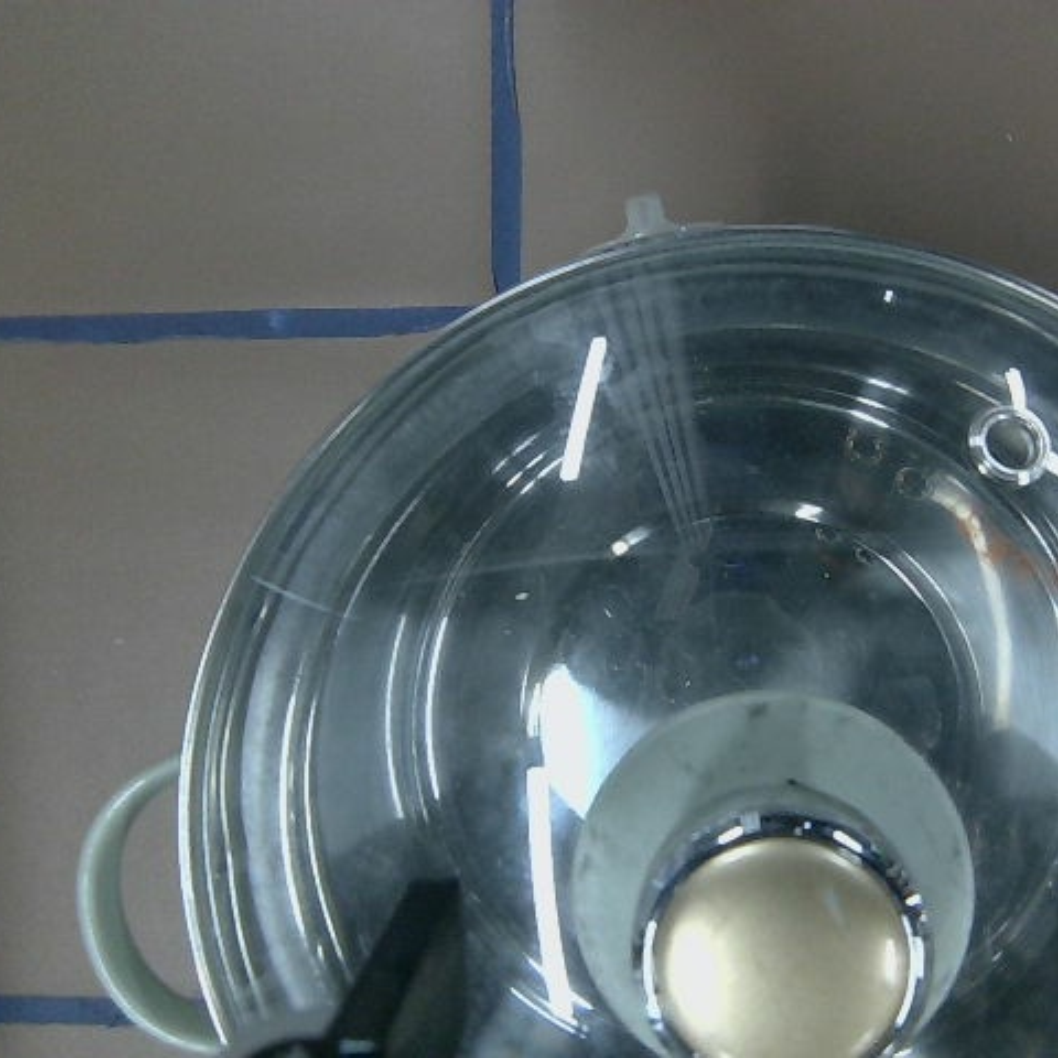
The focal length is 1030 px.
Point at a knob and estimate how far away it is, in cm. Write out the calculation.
Pixel: (781, 937)
Edges: (644, 947), (915, 947)
Span in pixels = 915 - 644 = 271 px
Physical span ≈ 4.0 cm
Distance = focal length * physical span / span in pixels = 1030 * 4.0 / 271 = 15.2 cm
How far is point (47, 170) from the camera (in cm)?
34.9
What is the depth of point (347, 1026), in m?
0.111
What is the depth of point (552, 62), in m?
0.341
